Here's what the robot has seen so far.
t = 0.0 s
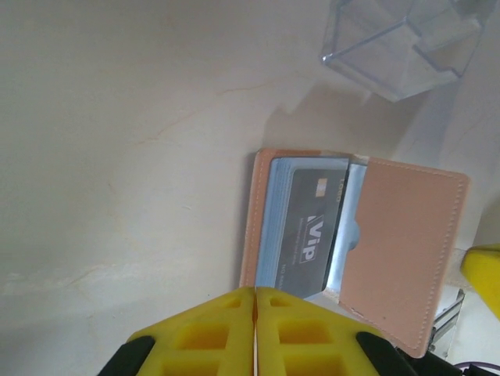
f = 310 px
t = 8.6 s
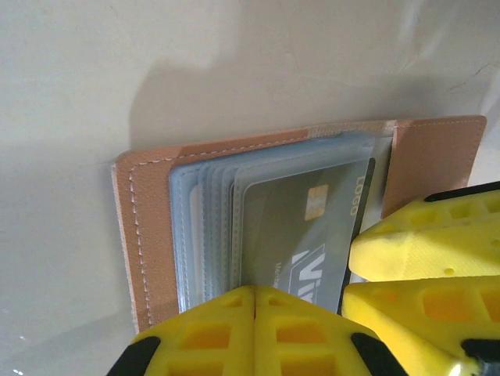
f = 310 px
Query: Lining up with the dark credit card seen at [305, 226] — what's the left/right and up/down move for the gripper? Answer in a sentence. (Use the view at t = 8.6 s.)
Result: Lining up the fingers on the dark credit card seen at [305, 226] means moving them 16 millimeters to the right and 17 millimeters up.
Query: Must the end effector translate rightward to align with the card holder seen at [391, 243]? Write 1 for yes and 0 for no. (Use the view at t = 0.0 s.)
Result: 1
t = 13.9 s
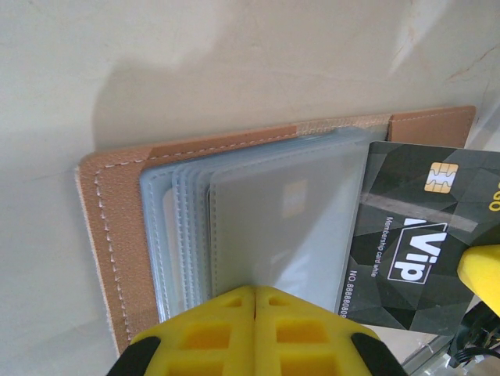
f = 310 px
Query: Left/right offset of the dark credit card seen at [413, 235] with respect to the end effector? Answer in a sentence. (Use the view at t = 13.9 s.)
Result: The horizontal offset in the image from the tool tip to the dark credit card seen at [413, 235] is 58 millimeters to the right.
